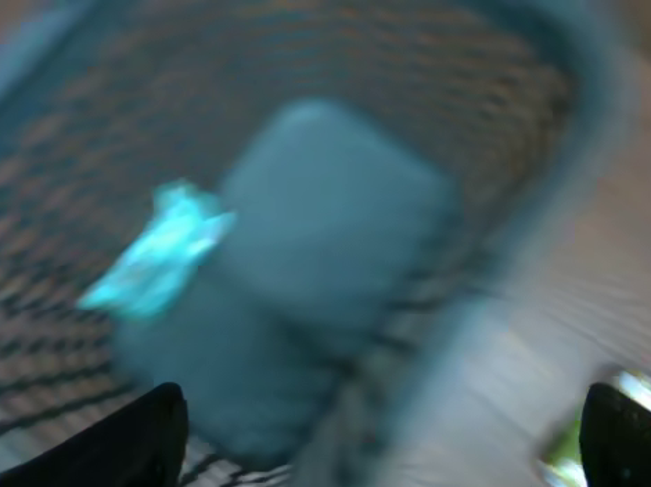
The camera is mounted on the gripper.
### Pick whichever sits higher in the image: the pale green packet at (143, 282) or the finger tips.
the pale green packet at (143, 282)

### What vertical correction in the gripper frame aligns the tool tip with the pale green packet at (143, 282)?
down 5.5 inches

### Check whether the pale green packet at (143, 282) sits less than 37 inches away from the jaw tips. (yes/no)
yes

